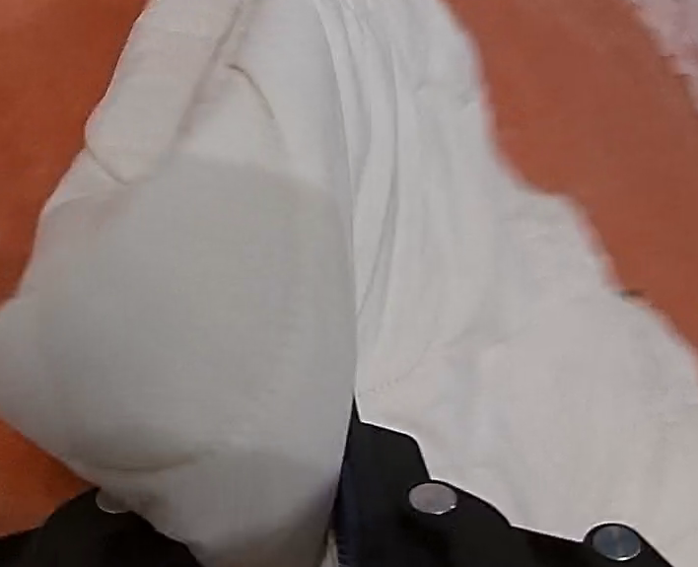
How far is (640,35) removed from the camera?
1050mm

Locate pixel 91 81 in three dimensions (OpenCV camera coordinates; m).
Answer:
(-0.101, -0.079, 0.215)

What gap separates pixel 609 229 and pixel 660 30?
1.028 m

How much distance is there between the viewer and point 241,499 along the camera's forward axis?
83 mm

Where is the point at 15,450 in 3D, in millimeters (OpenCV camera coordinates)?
(-96, 51, 155)

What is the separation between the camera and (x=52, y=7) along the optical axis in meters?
0.211

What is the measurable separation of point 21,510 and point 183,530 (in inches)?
4.07

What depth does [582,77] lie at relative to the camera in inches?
25.66

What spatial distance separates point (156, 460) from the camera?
7.9 cm

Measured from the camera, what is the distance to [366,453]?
9.7cm

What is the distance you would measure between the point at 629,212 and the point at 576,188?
0.411 ft

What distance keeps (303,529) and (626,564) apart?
0.158 feet

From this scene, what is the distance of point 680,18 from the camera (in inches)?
48.90

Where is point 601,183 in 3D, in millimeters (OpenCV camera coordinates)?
(252, -92, 560)

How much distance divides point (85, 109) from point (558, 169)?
40.2 centimetres

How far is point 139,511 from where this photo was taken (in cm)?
8.2

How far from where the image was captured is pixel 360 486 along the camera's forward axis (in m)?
0.089
